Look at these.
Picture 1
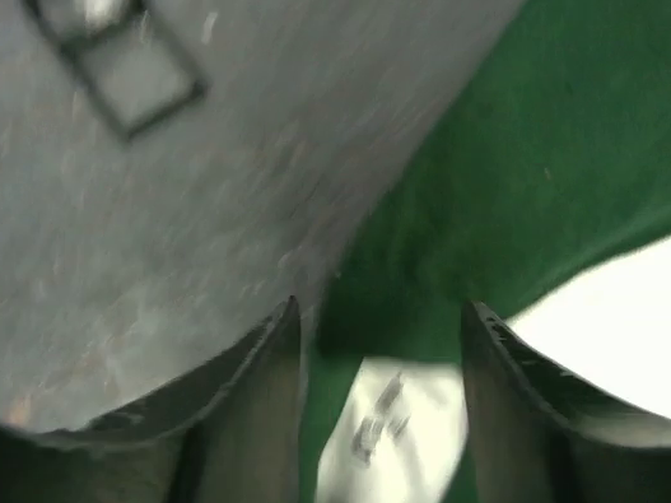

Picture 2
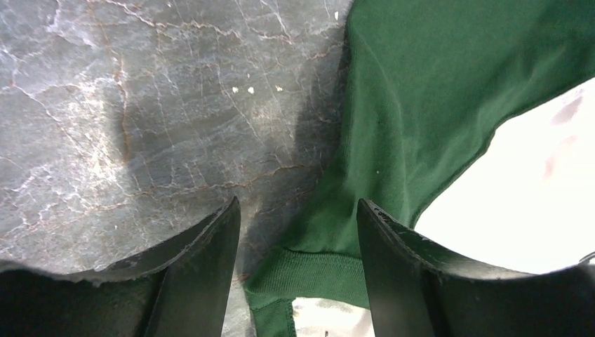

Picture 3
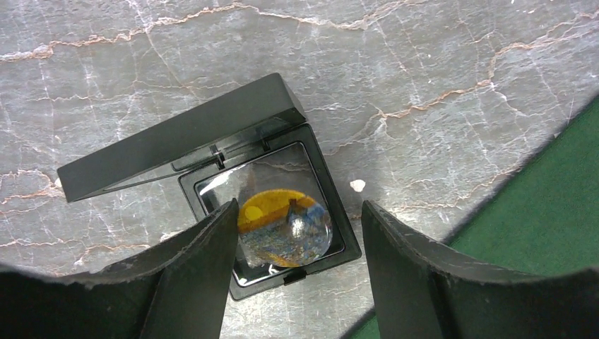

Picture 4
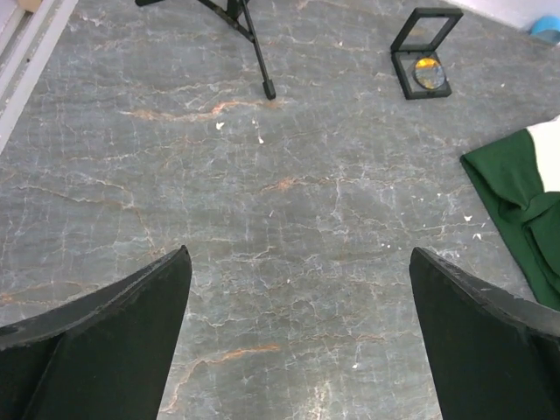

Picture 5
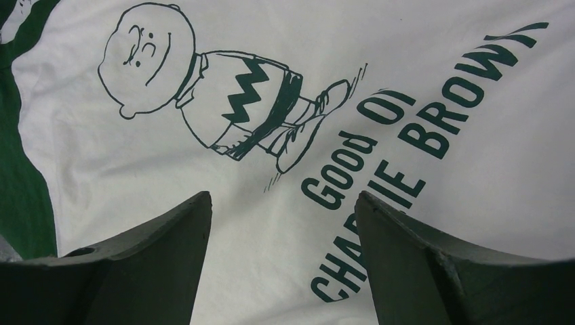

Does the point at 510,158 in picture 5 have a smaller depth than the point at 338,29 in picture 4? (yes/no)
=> yes
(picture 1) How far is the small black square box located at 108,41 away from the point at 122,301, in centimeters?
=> approximately 18.4 cm
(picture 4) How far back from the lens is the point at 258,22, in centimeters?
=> approximately 47.5 cm
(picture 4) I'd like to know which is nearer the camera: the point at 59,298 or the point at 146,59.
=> the point at 59,298
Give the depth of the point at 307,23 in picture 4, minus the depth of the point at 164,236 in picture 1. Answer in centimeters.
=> 9.5 cm
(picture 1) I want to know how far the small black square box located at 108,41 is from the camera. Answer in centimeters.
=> approximately 40.3 cm
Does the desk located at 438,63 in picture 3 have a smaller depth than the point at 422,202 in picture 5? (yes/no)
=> yes
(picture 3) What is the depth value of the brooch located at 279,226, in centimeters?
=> approximately 13.3 cm
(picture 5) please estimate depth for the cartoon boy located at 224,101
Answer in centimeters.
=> approximately 22.3 cm
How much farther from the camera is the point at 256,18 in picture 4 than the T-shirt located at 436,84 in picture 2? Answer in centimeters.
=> 30.1 cm
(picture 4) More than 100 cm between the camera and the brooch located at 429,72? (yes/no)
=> no
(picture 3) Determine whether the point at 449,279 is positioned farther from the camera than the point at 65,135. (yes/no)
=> no
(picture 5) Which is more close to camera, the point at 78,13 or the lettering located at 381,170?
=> the lettering located at 381,170
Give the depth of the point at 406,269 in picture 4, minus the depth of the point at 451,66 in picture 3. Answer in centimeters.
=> 26.9 cm
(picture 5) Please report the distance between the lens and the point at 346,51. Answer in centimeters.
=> approximately 19.8 cm
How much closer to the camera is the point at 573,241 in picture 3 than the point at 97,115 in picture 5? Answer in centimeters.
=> 11.1 cm
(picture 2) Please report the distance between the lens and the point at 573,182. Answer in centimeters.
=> approximately 27.3 cm
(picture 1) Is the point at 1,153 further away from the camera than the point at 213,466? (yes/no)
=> yes
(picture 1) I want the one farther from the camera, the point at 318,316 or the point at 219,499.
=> the point at 318,316
